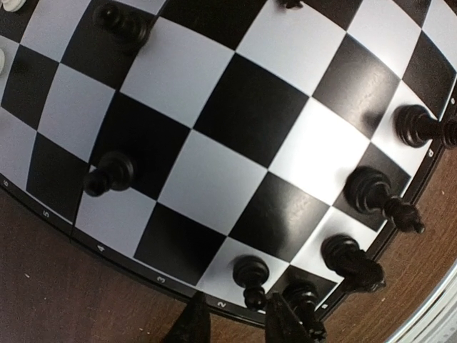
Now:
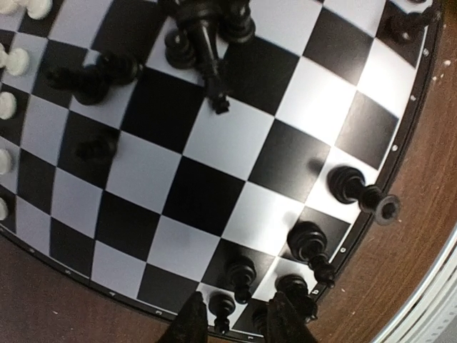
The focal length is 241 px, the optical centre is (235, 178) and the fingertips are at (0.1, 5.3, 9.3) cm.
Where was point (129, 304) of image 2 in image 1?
[122, 265]
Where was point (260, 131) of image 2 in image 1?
[332, 42]
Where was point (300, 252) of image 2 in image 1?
[365, 200]
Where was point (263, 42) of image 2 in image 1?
out of view
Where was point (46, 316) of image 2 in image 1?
[16, 281]
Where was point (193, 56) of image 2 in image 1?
out of view
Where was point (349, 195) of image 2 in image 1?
[421, 135]
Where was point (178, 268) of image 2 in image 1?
[198, 213]
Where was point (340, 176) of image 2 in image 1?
[410, 113]
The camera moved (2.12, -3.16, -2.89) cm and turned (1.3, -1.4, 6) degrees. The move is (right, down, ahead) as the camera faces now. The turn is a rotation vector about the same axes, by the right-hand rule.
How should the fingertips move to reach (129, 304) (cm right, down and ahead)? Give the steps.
Same point in image 1: (122, 265)
Lens distortion: too large to triangulate
Depth ~ 12.9 cm
Right of the camera ~ -6.7 cm
Down from the camera ~ 8.0 cm
Offset = (right, down, depth) - fingertips = (-6.7, 8.0, 12.9) - (0.1, 5.3, 9.3) = (-6.8, 2.7, 3.6) cm
Would closing now pinch that exact spot? no
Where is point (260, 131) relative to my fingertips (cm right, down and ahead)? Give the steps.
Same point in image 1: (332, 42)
Lens distortion: too large to triangulate
Depth ~ 10.5 cm
Right of the camera = (x - centre x) * depth / focal length = (260 - 235) * 10.5 / 241 = 1.1 cm
Down from the camera = (y - centre y) * depth / focal length = (131 - 178) * 10.5 / 241 = -2.0 cm
Offset = (right, down, depth) - fingertips = (1.1, -2.0, 10.5) - (0.1, 5.3, 9.3) = (1.0, -7.3, 1.2) cm
Would closing now pinch that exact spot? no
